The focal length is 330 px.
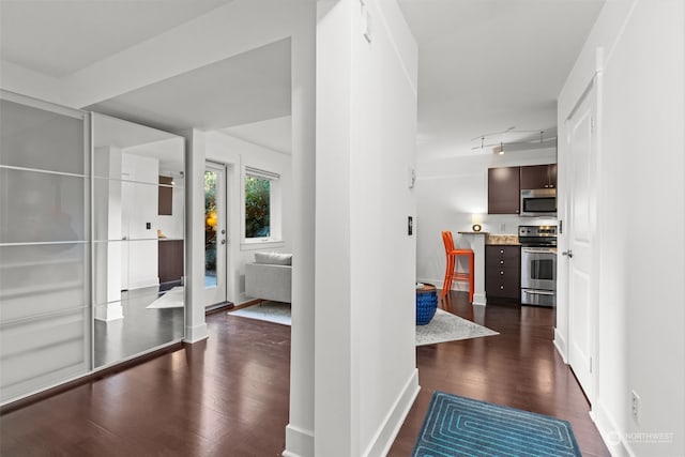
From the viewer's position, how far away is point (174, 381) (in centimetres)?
252

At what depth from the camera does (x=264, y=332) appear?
12.1 feet

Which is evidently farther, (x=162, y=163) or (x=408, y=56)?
(x=162, y=163)

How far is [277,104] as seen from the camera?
2.74 meters

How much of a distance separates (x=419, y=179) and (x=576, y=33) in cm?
441

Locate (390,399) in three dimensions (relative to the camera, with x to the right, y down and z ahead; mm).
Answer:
(266, 955, 1856)

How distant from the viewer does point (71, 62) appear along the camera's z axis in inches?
104

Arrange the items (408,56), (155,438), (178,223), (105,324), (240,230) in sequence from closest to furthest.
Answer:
(155,438)
(408,56)
(105,324)
(178,223)
(240,230)

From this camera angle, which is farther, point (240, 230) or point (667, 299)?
point (240, 230)

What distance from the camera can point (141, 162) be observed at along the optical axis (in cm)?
299

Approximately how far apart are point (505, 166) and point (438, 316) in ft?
9.75

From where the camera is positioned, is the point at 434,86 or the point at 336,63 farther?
the point at 434,86

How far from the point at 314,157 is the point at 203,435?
5.41 feet

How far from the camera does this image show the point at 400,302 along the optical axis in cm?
209

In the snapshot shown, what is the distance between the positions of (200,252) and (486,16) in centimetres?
315

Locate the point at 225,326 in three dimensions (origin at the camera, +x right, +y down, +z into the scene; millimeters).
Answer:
(-1369, 1150, 3889)

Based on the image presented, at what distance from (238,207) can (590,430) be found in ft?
14.9

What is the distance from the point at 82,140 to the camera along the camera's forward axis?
262 centimetres

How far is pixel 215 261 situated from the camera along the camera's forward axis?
4.86 metres

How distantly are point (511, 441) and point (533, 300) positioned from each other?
3617 mm

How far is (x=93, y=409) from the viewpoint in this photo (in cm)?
214

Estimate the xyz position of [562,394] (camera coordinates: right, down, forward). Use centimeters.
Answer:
(151, 114, 229)

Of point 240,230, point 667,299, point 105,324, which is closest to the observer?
point 667,299
